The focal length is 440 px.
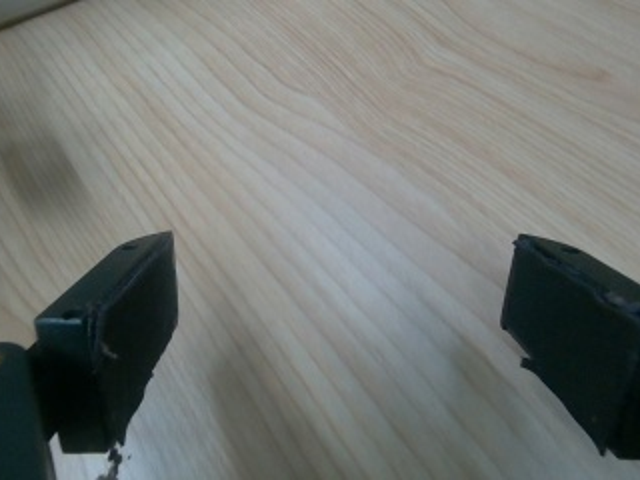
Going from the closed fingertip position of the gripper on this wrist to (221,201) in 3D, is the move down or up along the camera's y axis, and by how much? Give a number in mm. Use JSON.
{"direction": "up", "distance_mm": 19}

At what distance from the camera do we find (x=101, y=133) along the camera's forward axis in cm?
16.1

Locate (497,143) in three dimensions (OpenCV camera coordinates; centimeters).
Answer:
(6.1, -3.4, 15.3)

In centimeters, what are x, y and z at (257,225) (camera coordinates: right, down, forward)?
(-2.0, -0.5, 13.7)

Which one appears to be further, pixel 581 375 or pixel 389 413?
pixel 389 413

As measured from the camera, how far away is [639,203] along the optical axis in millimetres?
138

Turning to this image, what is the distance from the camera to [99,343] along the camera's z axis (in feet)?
0.20

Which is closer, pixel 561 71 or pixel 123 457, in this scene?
pixel 123 457

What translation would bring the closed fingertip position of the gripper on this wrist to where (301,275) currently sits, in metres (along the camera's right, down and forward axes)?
(-0.009, 0.004, 0.014)

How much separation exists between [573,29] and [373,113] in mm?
99

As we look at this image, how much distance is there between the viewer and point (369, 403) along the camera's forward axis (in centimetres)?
10.8

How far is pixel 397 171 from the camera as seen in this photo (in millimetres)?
147

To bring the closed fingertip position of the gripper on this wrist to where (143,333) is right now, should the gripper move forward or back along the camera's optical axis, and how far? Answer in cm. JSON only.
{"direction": "back", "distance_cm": 3.8}

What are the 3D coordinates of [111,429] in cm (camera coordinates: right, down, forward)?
(-3.1, 2.8, 6.3)

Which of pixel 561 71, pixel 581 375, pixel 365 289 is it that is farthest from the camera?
pixel 561 71

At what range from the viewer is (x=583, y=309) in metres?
0.07

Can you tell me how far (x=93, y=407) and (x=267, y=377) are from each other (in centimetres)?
5.5

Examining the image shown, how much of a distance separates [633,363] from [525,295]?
0.03m

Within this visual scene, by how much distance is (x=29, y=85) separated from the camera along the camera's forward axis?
17.7cm

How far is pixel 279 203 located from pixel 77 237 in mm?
66

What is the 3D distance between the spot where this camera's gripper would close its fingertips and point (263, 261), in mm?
26

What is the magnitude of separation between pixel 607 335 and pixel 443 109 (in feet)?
0.37

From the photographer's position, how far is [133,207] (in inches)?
5.58

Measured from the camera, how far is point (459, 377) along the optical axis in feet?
0.36

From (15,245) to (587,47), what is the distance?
0.742ft

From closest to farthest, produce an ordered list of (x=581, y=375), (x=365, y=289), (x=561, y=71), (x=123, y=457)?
(x=581, y=375) < (x=123, y=457) < (x=365, y=289) < (x=561, y=71)

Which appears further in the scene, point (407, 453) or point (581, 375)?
point (407, 453)
